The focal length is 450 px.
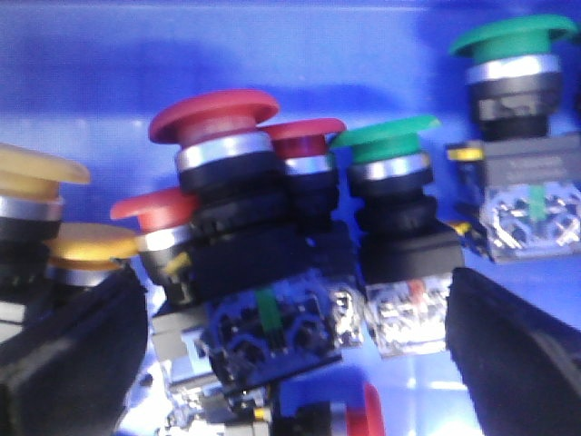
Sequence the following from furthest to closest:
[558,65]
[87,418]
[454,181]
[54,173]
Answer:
[454,181]
[558,65]
[54,173]
[87,418]

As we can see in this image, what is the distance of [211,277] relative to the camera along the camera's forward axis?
0.118m

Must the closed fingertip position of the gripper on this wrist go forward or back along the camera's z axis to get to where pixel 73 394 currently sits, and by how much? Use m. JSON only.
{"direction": "back", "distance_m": 0.034}

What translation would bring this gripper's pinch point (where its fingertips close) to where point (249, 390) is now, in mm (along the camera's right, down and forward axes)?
(-11, 17, 2)

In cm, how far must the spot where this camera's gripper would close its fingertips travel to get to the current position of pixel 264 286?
1.2

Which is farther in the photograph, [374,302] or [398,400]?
[398,400]

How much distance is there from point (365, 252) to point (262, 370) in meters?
0.055

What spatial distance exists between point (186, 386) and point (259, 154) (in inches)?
3.22

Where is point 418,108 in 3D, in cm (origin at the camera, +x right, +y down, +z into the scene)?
(4.9, -3.5, 17.3)

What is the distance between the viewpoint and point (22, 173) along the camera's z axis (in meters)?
0.116

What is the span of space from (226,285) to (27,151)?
63mm

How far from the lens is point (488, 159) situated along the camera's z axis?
0.148 meters

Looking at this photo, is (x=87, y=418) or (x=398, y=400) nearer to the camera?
(x=87, y=418)

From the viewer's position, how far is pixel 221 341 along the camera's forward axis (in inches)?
4.64

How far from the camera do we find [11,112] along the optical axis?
6.90 inches

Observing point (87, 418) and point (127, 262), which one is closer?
point (87, 418)

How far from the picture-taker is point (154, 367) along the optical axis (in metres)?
0.180

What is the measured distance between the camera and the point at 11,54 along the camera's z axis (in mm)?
175

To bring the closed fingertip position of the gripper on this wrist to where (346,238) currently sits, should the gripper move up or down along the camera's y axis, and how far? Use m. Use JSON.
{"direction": "up", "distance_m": 0.020}

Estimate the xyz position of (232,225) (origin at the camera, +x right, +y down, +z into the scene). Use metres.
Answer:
(-0.016, 0.007, 0.122)

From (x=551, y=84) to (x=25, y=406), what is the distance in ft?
0.527

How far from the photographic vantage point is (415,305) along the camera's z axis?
150 mm

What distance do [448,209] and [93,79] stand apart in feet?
0.479

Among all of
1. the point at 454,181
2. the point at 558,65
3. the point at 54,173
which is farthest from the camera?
the point at 454,181

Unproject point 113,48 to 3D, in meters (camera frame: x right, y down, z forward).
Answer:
(-0.069, -0.058, 0.175)

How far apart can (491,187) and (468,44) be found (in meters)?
0.049

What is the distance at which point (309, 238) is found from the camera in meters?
0.146
